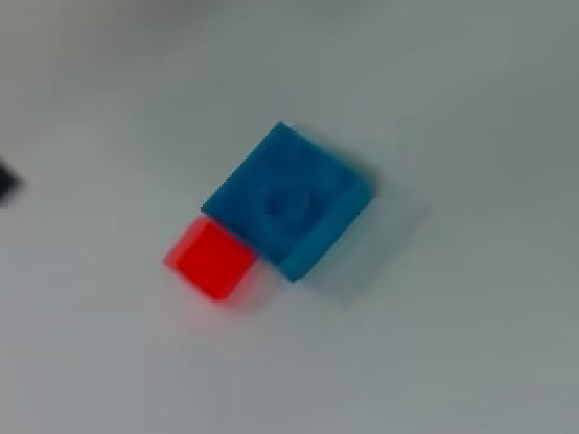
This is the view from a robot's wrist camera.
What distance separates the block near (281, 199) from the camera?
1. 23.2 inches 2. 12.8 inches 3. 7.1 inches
2

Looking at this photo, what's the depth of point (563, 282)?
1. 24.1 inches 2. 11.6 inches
2

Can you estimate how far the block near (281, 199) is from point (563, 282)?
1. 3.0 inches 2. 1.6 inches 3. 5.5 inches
1

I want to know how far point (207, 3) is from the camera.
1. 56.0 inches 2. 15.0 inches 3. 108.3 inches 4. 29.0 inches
2

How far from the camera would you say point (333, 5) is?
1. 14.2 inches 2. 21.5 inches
1

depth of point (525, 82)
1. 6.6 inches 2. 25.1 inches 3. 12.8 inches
3

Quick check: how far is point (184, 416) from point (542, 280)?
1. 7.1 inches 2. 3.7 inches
2

